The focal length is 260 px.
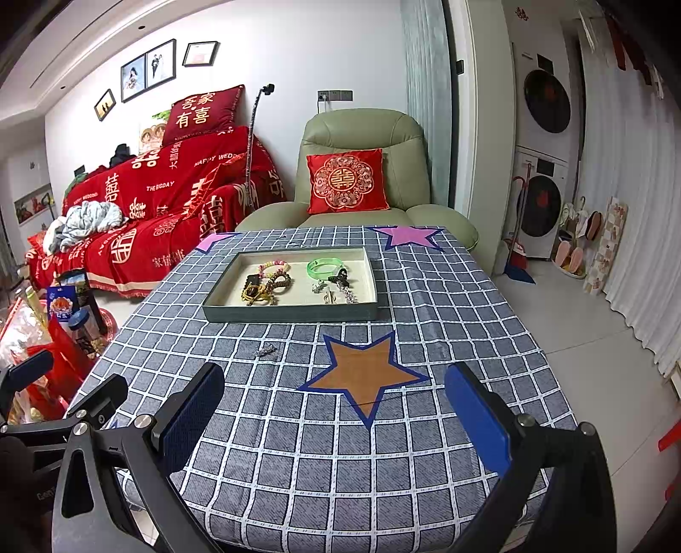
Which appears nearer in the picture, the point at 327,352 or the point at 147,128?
the point at 327,352

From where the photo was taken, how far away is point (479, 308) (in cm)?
42.2

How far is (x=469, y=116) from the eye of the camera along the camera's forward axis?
1014mm

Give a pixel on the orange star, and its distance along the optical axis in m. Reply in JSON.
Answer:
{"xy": [364, 374], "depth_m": 0.323}

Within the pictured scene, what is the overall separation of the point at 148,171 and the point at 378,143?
1.76 meters

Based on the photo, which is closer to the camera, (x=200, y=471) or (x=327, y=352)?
(x=200, y=471)

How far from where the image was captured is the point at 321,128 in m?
1.36

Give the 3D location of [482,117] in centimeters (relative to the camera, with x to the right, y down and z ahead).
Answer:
(76.2, -88.7, 95.7)

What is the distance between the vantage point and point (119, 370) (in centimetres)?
31.3

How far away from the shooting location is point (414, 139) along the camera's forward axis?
131.8cm

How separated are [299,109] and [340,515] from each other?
214.4cm

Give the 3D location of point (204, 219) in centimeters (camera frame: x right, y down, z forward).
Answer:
(-62.4, -34.5, 112.5)

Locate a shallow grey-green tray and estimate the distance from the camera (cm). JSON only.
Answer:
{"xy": [290, 313], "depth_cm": 40.3}

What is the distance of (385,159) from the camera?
1309mm

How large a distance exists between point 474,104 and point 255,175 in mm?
1340

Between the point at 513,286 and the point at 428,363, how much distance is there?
155.8 centimetres

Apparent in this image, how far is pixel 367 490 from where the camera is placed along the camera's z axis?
198 millimetres

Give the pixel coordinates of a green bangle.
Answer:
(324,266)

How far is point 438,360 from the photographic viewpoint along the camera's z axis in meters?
0.33

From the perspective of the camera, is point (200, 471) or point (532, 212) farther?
point (532, 212)
